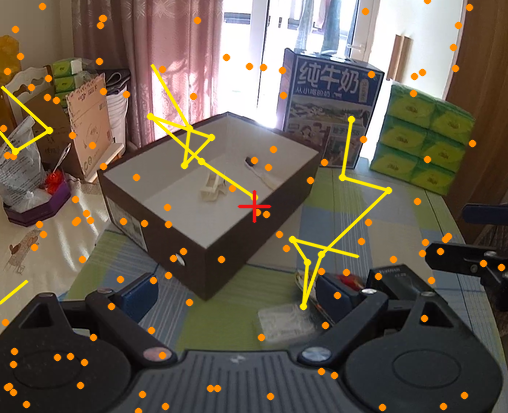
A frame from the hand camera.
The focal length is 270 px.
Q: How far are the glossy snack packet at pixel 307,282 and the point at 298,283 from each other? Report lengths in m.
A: 0.021 metres.
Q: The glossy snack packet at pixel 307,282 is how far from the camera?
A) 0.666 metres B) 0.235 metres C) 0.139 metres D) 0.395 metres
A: D)
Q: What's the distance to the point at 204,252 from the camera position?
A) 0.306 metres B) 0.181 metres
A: A)
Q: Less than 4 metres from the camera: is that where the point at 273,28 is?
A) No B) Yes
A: B)
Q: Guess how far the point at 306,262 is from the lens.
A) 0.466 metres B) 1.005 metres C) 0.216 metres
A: A)
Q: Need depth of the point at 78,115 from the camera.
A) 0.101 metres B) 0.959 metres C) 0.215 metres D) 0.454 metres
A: B)
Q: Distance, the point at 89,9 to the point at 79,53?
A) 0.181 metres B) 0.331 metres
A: B)
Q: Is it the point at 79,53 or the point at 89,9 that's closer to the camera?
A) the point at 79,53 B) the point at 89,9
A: B)
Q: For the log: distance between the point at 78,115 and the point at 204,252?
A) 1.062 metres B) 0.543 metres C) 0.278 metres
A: A)
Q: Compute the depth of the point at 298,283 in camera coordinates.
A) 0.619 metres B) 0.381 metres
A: B)
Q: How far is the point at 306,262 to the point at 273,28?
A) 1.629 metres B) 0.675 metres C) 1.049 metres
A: A)
